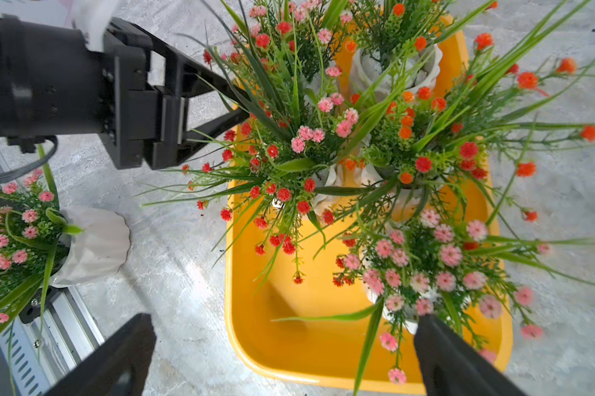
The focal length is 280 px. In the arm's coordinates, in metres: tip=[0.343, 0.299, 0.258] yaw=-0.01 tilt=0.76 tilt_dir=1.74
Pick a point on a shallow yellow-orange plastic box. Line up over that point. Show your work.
Shallow yellow-orange plastic box: pixel (295, 345)
Going straight down, the gripper lands at: (324, 277)
Gap right in the picture ≈ -0.032 m
Gap up in the picture ≈ -0.065 m
Picture right, in the arm's axes = (cos(yaw), sin(yaw)) = (cos(-0.01), sin(-0.01)) = (1.000, -0.010)
Picture up, in the arm's axes = (-sin(yaw), cos(yaw)) = (0.010, 1.000)
Move = gap right × picture right + gap up × picture up = -0.032 × (1.000, -0.010) + (-0.065) × (0.010, 1.000) = (-0.033, -0.065) m
Target = tip + move = (0.343, 0.299) + (-0.033, -0.065) = (0.310, 0.234) m
Length of the move = √((-0.033)² + (-0.065)²) = 0.073 m
Lined up before the move (within 0.02 m)? 0.073 ≥ 0.02, so no
